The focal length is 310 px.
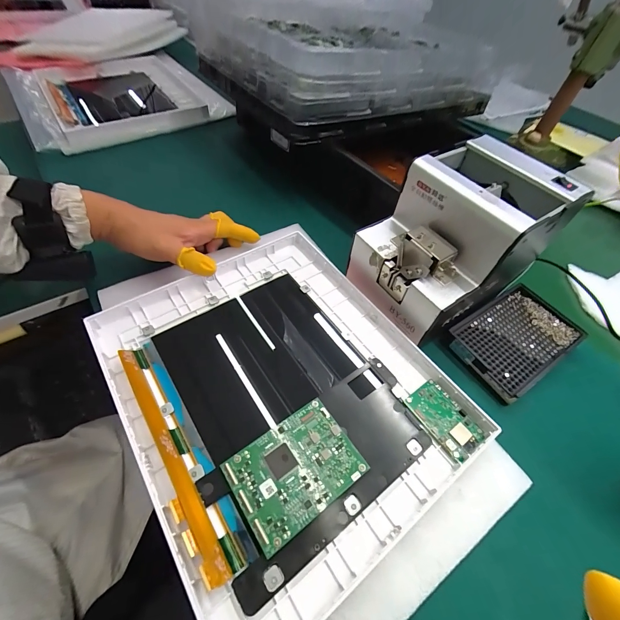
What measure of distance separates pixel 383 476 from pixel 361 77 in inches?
17.64

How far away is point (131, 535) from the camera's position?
373mm

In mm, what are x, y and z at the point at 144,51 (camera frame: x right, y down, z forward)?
(-368, -573, 680)

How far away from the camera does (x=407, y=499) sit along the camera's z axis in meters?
0.24

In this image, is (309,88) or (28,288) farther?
(309,88)

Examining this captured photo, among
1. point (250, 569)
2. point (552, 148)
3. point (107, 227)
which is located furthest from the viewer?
point (552, 148)

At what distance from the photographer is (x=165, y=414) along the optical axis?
0.860 feet

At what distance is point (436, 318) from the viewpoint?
284mm

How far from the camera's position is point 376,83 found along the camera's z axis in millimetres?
395

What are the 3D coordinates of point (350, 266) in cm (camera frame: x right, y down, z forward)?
(4.8, -5.2, 36.7)

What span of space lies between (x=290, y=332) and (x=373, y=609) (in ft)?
3.21

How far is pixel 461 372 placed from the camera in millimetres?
334

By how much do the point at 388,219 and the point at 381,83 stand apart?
203 millimetres

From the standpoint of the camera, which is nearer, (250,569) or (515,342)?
(250,569)

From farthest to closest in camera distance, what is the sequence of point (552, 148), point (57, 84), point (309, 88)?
point (57, 84) → point (552, 148) → point (309, 88)

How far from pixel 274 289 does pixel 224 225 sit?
2.495 feet

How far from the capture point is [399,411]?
278 mm

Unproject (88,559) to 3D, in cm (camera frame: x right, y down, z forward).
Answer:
(-24.7, 27.8, 34.2)

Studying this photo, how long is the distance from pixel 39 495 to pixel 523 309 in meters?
0.61

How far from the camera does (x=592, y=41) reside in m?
0.47

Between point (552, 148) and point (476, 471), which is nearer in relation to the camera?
point (476, 471)

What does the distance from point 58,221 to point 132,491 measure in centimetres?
34.0

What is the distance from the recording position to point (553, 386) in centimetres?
33.1
